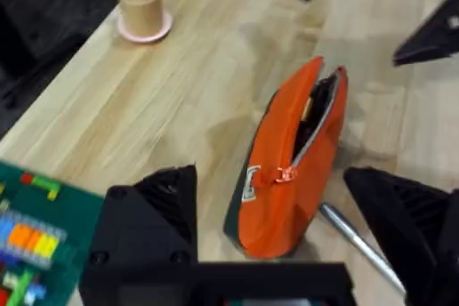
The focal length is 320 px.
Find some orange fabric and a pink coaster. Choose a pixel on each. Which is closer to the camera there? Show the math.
Orange fabric: at (276, 213), depth ≈ 27.5 cm
Pink coaster: at (167, 18), depth ≈ 48.8 cm
Depths: 27.5 < 48.8
Closer to the camera: orange fabric
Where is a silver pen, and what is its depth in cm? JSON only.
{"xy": [329, 212], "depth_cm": 35.0}
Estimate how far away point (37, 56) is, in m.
1.603
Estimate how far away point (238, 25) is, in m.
0.497
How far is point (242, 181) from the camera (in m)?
0.369
